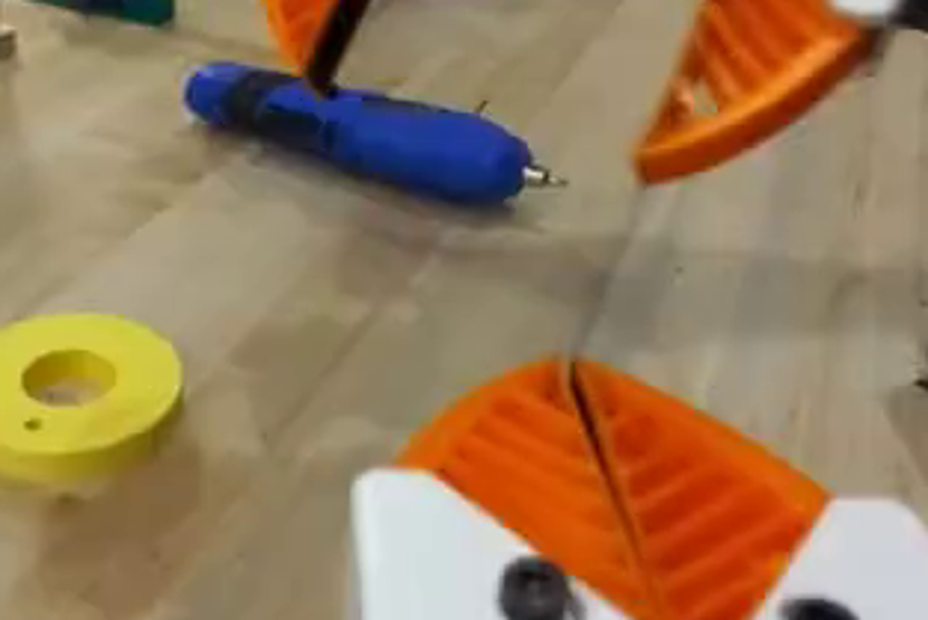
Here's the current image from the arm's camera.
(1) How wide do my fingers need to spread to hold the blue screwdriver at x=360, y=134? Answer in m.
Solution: 0.048 m
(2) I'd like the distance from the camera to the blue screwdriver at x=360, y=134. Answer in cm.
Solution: 58.3 cm
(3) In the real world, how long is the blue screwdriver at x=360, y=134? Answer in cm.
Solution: 21.4 cm
